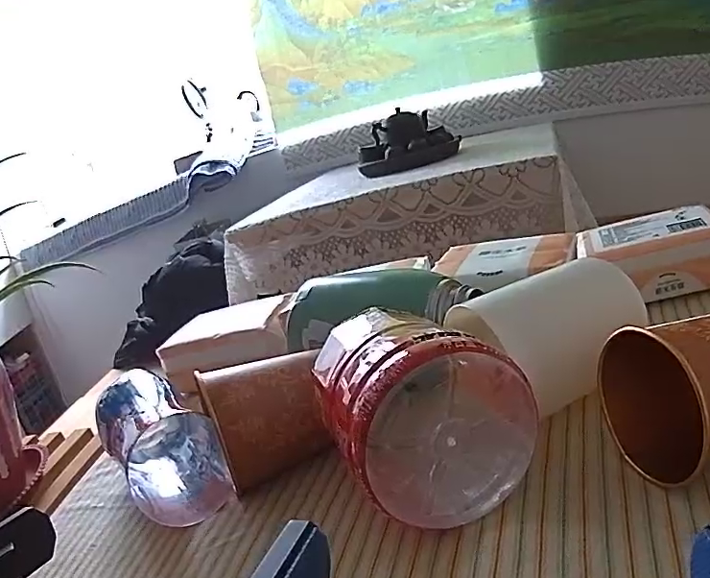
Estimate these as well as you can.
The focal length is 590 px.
- Taking depth into account, what's the distance between the white cup located at (554, 331) and point (536, 186)?
- Around 81 cm
- Does point (315, 38) lie farther from the camera than the orange paper cup located at (701, 394)? True or false?
- True
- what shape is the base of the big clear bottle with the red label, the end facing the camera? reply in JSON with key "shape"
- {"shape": "round"}
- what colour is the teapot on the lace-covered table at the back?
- The teapot is a dark, nearly black colour.
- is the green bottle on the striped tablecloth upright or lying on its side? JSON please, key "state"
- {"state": "lying on its side"}
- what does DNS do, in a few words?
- translates domain names to IP addresses
